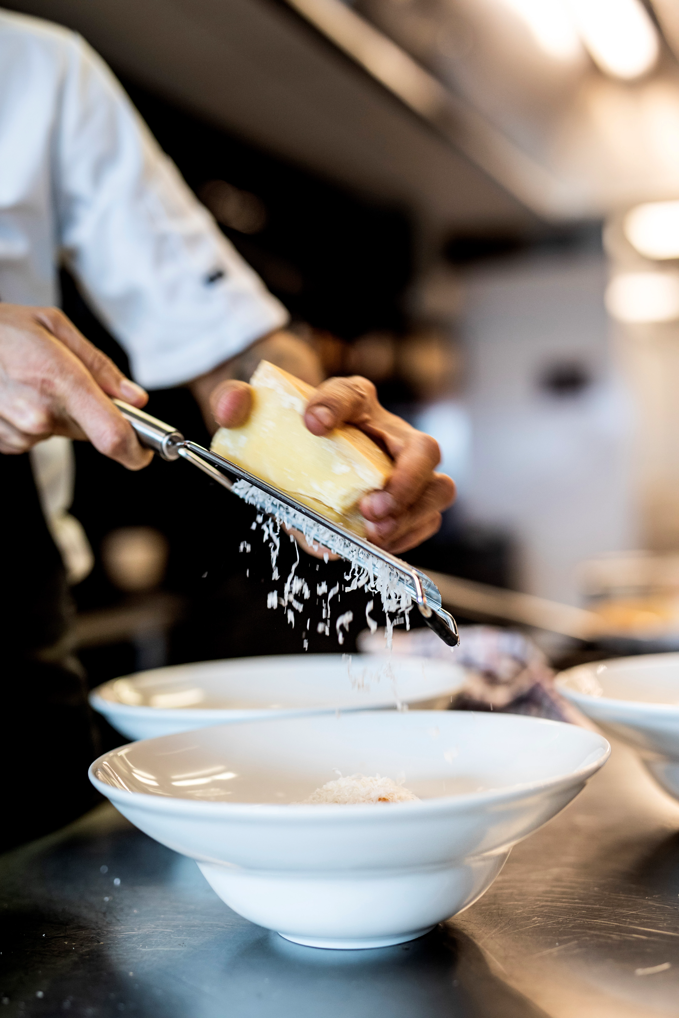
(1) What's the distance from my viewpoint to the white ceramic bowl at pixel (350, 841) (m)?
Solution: 0.632
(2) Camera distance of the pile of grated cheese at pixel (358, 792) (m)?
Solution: 0.731
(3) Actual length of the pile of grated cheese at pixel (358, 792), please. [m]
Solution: 0.066
